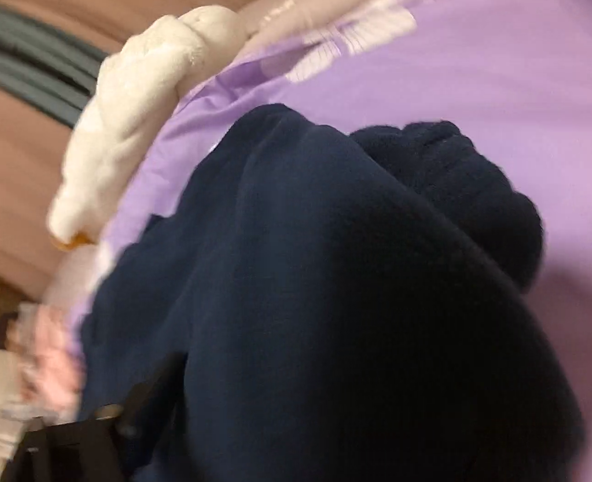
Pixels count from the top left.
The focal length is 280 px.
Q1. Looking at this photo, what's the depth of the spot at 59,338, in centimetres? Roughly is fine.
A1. 47

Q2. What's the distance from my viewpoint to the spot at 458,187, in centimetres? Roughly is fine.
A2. 9

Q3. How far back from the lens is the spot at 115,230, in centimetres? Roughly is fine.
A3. 39

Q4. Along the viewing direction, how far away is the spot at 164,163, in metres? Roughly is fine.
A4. 0.34

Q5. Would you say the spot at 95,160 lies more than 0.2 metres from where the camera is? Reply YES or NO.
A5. YES

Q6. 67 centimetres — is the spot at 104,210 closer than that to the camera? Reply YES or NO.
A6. YES

